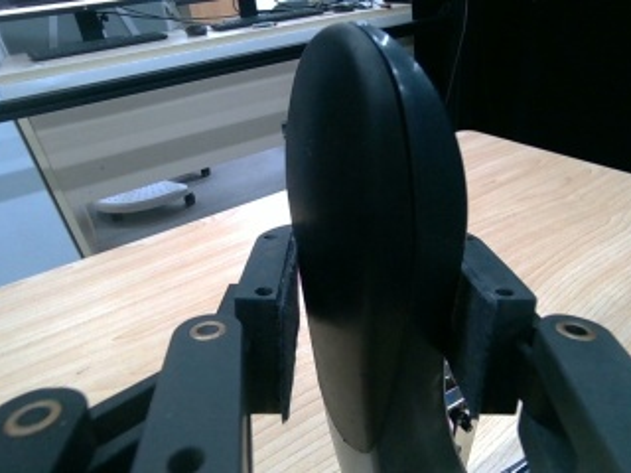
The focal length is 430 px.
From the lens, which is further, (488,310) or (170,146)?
(170,146)

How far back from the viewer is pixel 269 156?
2338 mm

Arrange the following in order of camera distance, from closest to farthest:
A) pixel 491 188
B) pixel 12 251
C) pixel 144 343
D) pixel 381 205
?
1. pixel 381 205
2. pixel 144 343
3. pixel 491 188
4. pixel 12 251

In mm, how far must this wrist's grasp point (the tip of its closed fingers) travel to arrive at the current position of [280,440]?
220

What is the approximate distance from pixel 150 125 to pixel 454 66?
3.294ft

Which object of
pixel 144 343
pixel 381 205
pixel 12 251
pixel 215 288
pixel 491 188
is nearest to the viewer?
pixel 381 205

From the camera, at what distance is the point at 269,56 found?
1195mm

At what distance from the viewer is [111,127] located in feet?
4.35

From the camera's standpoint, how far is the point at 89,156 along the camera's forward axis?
132.4 cm

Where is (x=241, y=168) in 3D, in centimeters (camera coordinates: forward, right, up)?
(223.7, -38.6, 35.7)

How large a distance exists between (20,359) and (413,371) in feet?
1.39

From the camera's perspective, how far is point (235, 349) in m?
0.07

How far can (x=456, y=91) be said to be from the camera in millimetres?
1404

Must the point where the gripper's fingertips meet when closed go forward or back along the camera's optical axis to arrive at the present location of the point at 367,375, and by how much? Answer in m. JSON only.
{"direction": "back", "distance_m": 0.030}

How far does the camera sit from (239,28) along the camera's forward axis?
1517 mm

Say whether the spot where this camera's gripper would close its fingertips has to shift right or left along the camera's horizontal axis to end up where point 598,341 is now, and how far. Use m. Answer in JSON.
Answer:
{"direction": "right", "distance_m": 0.032}

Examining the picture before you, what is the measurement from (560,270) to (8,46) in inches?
80.72

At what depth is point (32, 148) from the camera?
1210 mm

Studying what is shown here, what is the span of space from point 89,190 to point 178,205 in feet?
1.95

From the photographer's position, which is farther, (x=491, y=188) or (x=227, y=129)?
(x=227, y=129)

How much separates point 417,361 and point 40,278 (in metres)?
0.54

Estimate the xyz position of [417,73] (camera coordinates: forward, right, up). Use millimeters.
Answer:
(72, 17, 28)

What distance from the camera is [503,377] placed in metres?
0.07

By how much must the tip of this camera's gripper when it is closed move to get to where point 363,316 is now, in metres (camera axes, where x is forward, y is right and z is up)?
(-0.033, -0.003, -0.009)

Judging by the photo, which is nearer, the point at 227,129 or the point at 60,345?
the point at 60,345

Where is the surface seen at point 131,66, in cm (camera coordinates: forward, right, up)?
(117.7, -51.0, 47.3)

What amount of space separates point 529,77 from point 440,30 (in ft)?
1.05
